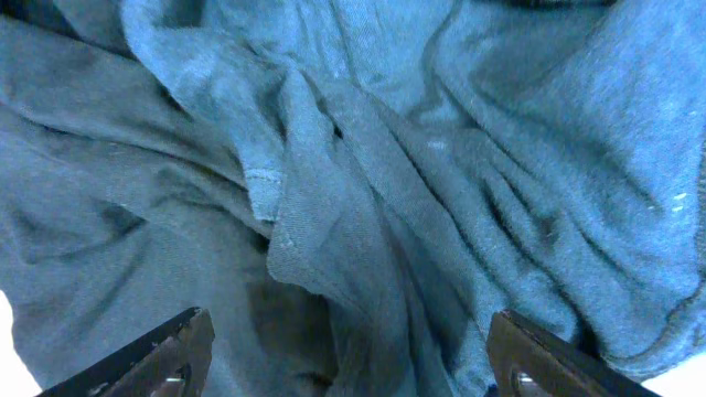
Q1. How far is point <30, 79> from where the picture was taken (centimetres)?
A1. 12.3

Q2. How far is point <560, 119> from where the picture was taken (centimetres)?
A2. 10.1

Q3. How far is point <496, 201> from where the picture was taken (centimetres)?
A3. 10.9

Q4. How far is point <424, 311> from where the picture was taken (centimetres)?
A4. 11.9

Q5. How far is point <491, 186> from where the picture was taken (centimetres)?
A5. 11.0

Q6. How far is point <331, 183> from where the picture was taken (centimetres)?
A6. 11.3

